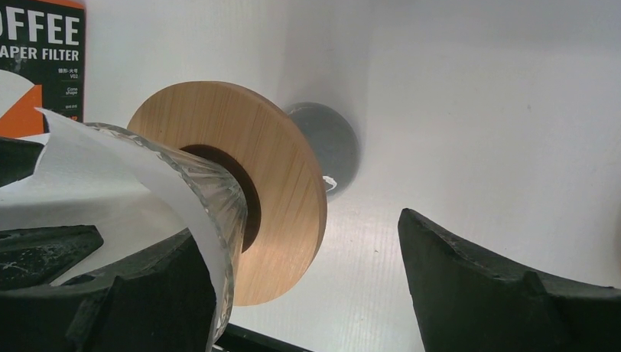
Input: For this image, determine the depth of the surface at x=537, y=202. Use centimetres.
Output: 24.0 cm
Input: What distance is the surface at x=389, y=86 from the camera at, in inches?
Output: 10.1 in
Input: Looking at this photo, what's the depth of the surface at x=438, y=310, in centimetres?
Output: 10.0 cm
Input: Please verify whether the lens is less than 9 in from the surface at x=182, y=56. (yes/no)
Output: No
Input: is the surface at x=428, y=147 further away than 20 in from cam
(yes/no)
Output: No
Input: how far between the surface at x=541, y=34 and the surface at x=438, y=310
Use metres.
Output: 0.209 m
